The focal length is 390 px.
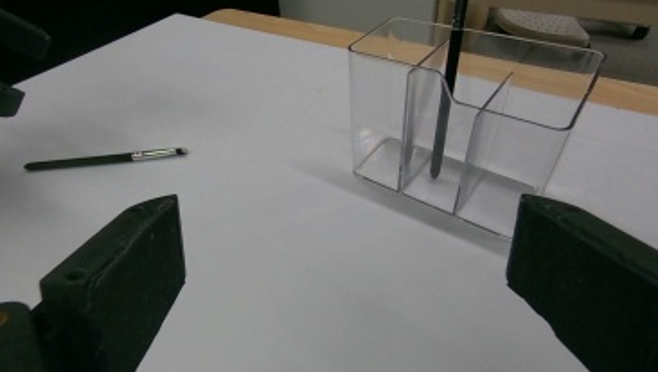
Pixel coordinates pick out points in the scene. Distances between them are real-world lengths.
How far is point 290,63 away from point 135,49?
235mm

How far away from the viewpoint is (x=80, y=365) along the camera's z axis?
0.060 meters

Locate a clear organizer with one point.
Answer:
(471, 124)

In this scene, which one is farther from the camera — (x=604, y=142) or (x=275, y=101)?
(x=275, y=101)

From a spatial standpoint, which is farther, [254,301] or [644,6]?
[644,6]

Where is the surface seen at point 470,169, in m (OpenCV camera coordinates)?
(0.083, -0.010, 0.235)

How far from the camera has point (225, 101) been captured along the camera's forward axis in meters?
0.402

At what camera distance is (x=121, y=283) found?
66 millimetres

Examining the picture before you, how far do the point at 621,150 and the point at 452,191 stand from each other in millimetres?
157

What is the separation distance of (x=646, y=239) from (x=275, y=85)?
337mm

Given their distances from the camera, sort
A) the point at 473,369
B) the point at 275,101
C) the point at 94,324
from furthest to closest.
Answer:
1. the point at 275,101
2. the point at 473,369
3. the point at 94,324

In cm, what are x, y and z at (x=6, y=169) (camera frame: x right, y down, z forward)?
(-29.1, -1.5, 33.6)

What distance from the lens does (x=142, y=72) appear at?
1.529 feet

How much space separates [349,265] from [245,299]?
6.6cm

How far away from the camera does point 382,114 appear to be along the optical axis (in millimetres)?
250

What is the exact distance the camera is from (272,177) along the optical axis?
30.9cm

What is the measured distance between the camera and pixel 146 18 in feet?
4.331

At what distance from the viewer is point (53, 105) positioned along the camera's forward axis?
16.59 inches
